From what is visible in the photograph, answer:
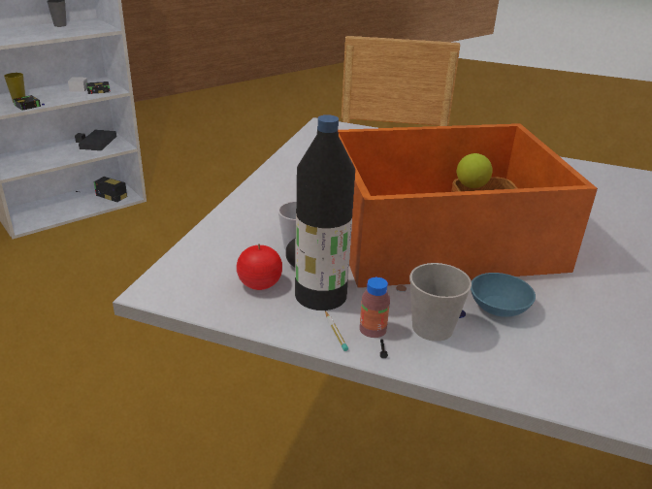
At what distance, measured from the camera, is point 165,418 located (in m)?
1.84

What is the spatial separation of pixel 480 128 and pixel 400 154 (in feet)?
0.56

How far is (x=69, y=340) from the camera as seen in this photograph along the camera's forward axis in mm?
2112

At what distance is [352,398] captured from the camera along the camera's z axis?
76.23 inches

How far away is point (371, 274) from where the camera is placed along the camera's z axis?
3.520 ft

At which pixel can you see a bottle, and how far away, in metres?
[374, 309], 0.943 metres

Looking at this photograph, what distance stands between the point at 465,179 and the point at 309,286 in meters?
0.44

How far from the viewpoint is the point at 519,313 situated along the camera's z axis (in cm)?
100.7

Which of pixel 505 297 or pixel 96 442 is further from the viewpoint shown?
pixel 96 442

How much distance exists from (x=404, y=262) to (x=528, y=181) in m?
0.37

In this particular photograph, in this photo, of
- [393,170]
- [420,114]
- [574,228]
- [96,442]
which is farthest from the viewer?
[420,114]

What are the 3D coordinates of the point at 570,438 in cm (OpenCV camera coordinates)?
(32.5, 25.8, 84.5)

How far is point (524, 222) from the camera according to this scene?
107.2cm

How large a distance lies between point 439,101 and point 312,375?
3.768 ft

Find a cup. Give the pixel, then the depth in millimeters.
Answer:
(438,309), 928 millimeters

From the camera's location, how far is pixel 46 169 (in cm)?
260.5

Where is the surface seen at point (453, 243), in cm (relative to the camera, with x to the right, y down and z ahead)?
(21.6, -0.2, 106.9)

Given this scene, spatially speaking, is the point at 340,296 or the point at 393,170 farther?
the point at 393,170

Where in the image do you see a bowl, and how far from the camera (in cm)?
(502, 294), 107.3 cm

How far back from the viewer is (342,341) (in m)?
0.95
